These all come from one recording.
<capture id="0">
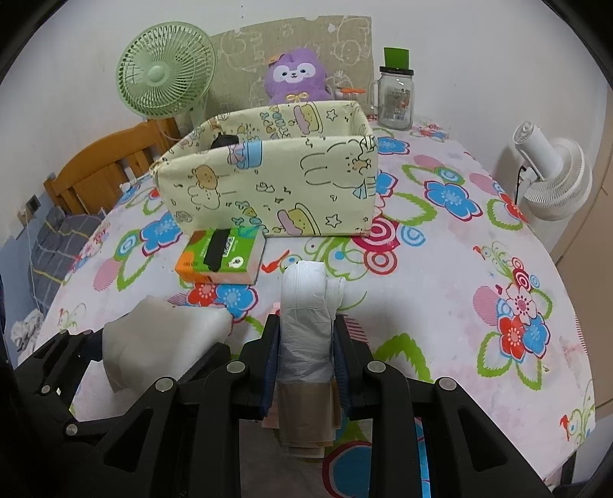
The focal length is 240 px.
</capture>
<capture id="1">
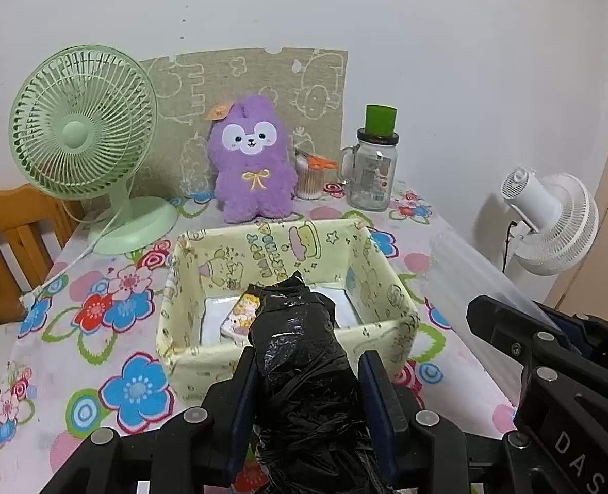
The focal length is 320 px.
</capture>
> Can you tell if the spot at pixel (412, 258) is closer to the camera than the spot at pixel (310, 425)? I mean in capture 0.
No
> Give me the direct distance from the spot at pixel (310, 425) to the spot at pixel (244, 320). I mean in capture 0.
10.0 centimeters
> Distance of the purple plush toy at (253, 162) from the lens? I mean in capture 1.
49.0 centimeters
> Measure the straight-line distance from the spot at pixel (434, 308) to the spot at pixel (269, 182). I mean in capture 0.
16.0 centimeters
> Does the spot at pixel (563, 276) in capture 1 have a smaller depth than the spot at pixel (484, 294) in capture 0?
No
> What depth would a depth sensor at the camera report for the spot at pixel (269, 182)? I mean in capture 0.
17.4 centimeters
